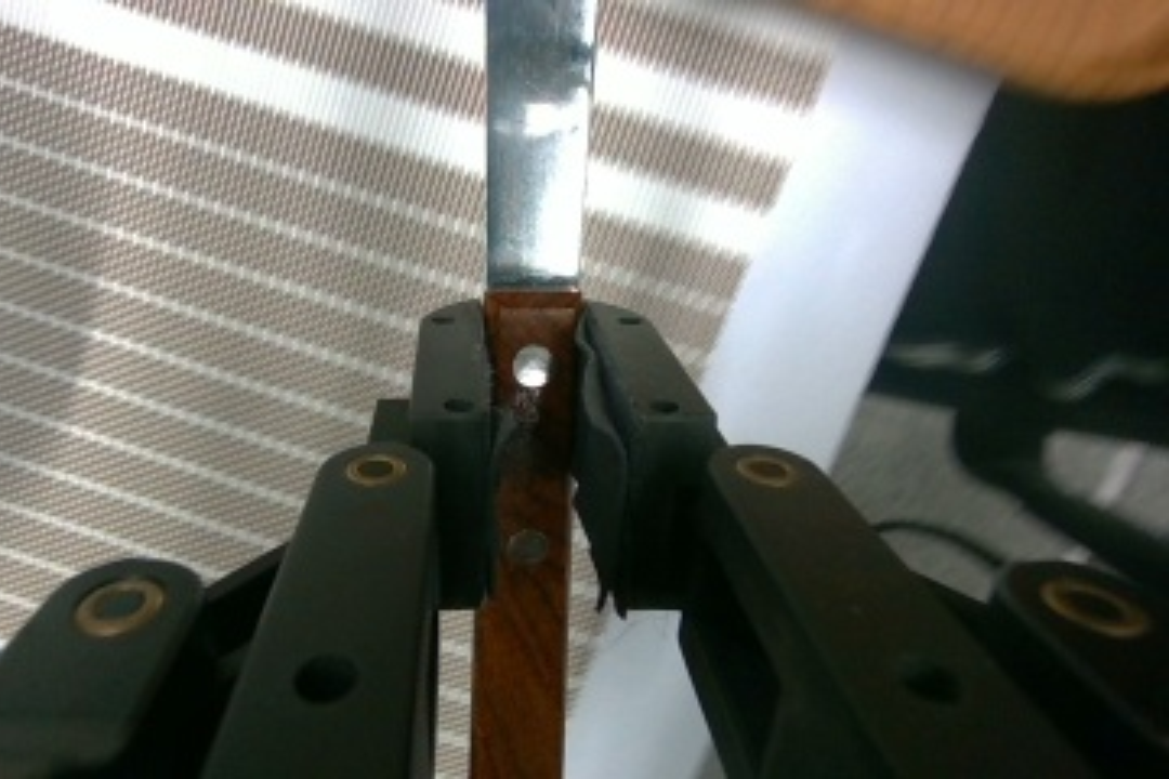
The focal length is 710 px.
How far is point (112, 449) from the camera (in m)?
0.177
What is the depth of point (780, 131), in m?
0.156
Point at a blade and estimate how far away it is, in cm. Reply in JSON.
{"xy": [524, 186], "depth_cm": 9.6}
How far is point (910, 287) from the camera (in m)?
0.164
